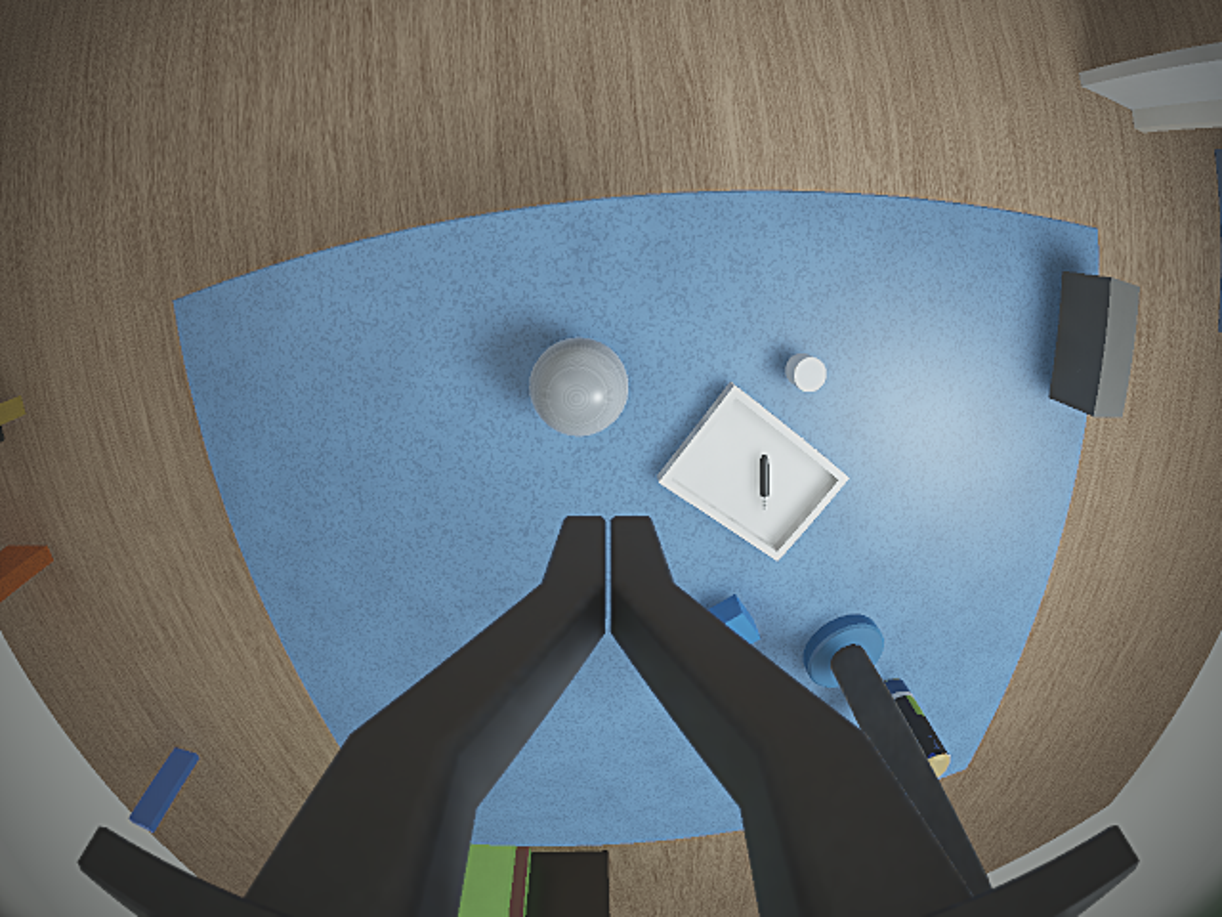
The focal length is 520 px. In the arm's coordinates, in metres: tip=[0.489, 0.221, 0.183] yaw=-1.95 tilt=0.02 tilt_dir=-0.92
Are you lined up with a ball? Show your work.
Ball: at (579, 386)
Spot straight below the gripper: (603, 345)
Offset right in the image ≈ -0.015 m
Offset up in the image ≈ -0.022 m
Image right, in the arm's axes = (cos(yaw), sin(yaw)) = (cos(-1.95), sin(-1.95)) = (-0.370, -0.929)
Image up, in the arm's axes = (-sin(yaw), cos(yaw)) = (0.929, -0.370)
Move = offset right · image right + offset up · image up = -0.015 · (-0.370, -0.929) + (-0.022) · (0.929, -0.370) = (-0.015, 0.022) m
Target = tip + move = (0.489, 0.221) + (-0.015, 0.022) = (0.474, 0.243) m
Length of the move = √((-0.015)² + 0.022²) = 0.027 m
Lined up (within 0.02 m)? 0.027 ≥ 0.02, so no
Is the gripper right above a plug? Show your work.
Plug: at (764, 480)
Spot straight below the gripper: (603, 345)
Offset right in the image ≈ 0.133 m
Offset up in the image ≈ -0.114 m
Image right, in the arm's axes = (cos(yaw), sin(yaw)) = (cos(-1.95), sin(-1.95)) = (-0.370, -0.929)
Image up, in the arm's axes = (-sin(yaw), cos(yaw)) = (0.929, -0.370)
Move = offset right · image right + offset up · image up = 0.133 · (-0.370, -0.929) + (-0.114) · (0.929, -0.370) = (-0.155, -0.081) m
Target = tip + move = (0.489, 0.221) + (-0.155, -0.081) = (0.334, 0.140) m
Length of the move = √((-0.155)² + (-0.081)²) = 0.175 m
Lined up (within 0.02 m)? 0.175 ≥ 0.02, so no
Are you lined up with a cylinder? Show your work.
Cylinder: at (806, 371)
Spot straight below the gripper: (603, 345)
Offset right in the image ≈ 0.156 m
Offset up in the image ≈ -0.020 m
Image right, in the arm's axes = (cos(yaw), sin(yaw)) = (cos(-1.95), sin(-1.95)) = (-0.370, -0.929)
Image up, in the arm's axes = (-sin(yaw), cos(yaw)) = (0.929, -0.370)
Move = offset right · image right + offset up · image up = 0.156 · (-0.370, -0.929) + (-0.020) · (0.929, -0.370) = (-0.076, -0.138) m
Target = tip + move = (0.489, 0.221) + (-0.076, -0.138) = (0.413, 0.083) m
Length of the move = √((-0.076)² + (-0.138)²) = 0.158 m
Lined up (within 0.02 m)? 0.158 ≥ 0.02, so no
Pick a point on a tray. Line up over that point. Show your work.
Tray: at (734, 472)
Spot straight below the gripper: (603, 345)
Offset right in the image ≈ 0.108 m
Offset up in the image ≈ -0.110 m
Image right, in the arm's axes = (cos(yaw), sin(yaw)) = (cos(-1.95), sin(-1.95)) = (-0.370, -0.929)
Image up, in the arm's axes = (-sin(yaw), cos(yaw)) = (0.929, -0.370)
Move = offset right · image right + offset up · image up = 0.108 · (-0.370, -0.929) + (-0.110) · (0.929, -0.370) = (-0.142, -0.060) m
Target = tip + move = (0.489, 0.221) + (-0.142, -0.060) = (0.347, 0.161) m
Length of the move = √((-0.142)² + (-0.060)²) = 0.154 m
Lined up to begin with (within 0.02 m)? 0.154 ≥ 0.02, so no
